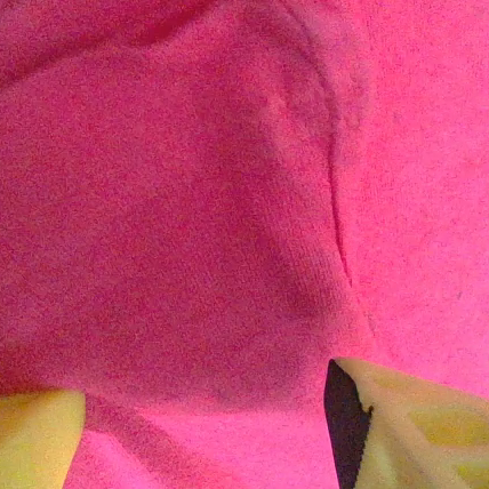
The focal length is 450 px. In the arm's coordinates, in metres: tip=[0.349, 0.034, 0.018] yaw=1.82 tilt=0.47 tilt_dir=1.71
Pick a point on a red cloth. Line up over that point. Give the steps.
Red cloth: at (189, 171)
Spot straight below the gripper: (195, 381)
Error right in the image ≈ 0.004 m
Error up in the image ≈ 0.043 m
Image right, in the arm's axes = (cos(yaw), sin(yaw)) = (cos(1.82), sin(1.82)) = (-0.247, 0.969)
Image up, in the arm's axes = (-sin(yaw), cos(yaw)) = (-0.969, -0.247)
Move = error right × image right + error up × image up = 0.004 × (-0.247, 0.969) + 0.043 × (-0.969, -0.247) = (-0.043, -0.007) m
Goal = tip + move = (0.349, 0.034) + (-0.043, -0.007) = (0.306, 0.027) m
Length of the move = √((-0.043)² + (-0.007)²) = 0.044 m
Lined up to begin with (within 0.02 m)? 0.044 ≥ 0.02, so no
